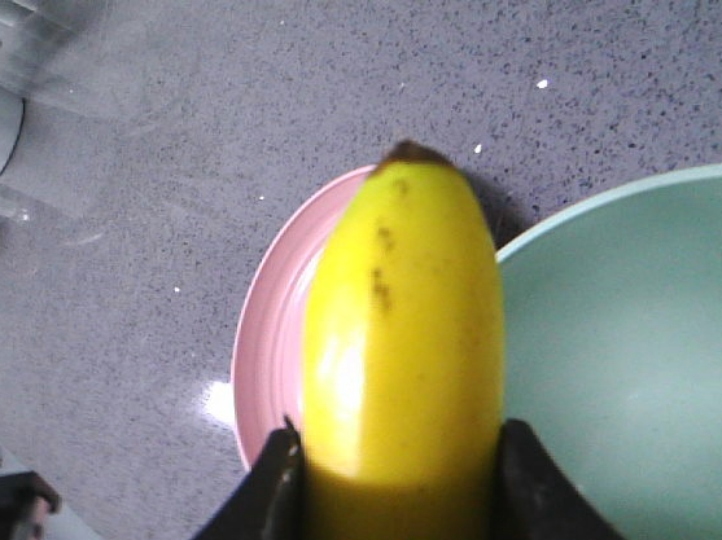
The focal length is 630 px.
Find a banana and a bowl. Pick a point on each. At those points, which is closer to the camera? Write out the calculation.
Banana: at (403, 337), depth ≈ 8.9 cm
Bowl: at (646, 290), depth ≈ 20.0 cm
Depths: 8.9 < 20.0
Closer: banana
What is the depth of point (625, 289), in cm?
19.9
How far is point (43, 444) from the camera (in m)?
0.631
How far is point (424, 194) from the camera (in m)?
0.097
